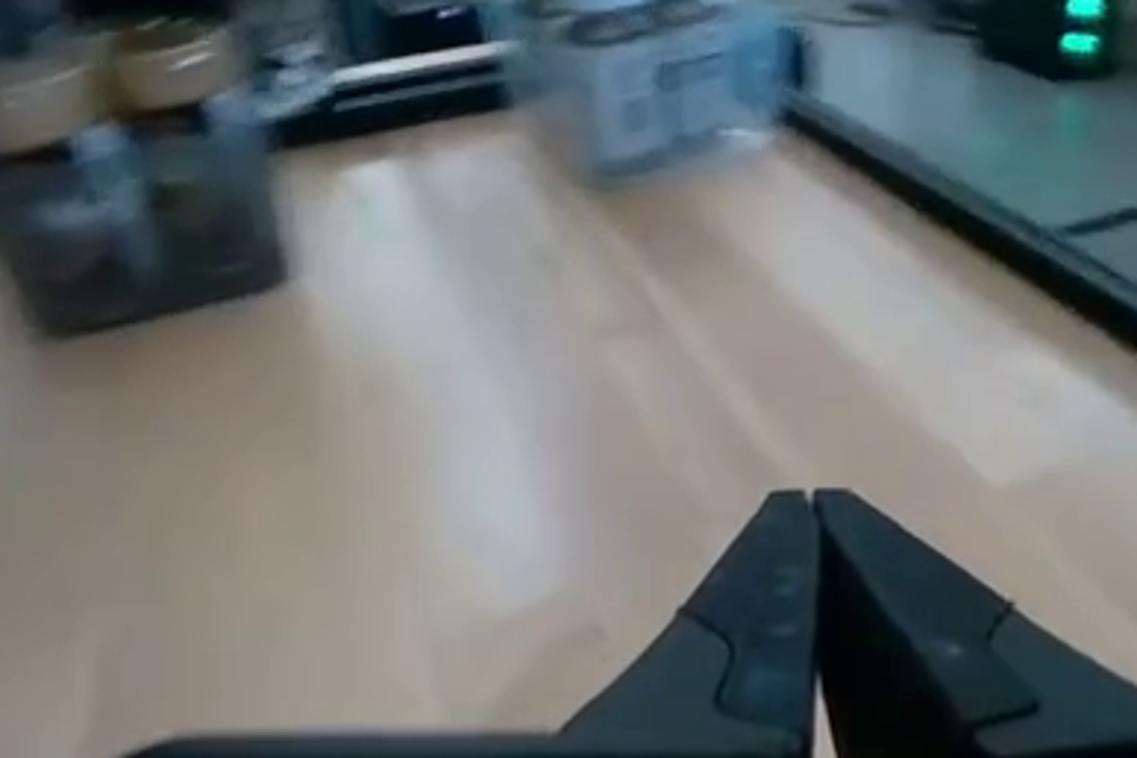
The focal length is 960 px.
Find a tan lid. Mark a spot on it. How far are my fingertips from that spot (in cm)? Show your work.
Where the fingertips would meet: at (802, 552), depth ≈ 10.9 cm
Tan lid: at (177, 57), depth ≈ 42.6 cm
Ahead = object depth - fingertip depth = 42.6 - 10.9 = 31.7 cm
Right of the fingertips ≈ -24.8 cm
Down from the fingertips ≈ -16.7 cm
Total distance = √(ahead² + right² + down²) = √(31.7² + (-24.8)² + (-16.7)²) = 43.6 cm
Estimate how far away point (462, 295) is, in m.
0.459
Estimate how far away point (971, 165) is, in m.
2.809
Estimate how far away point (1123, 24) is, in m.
3.882
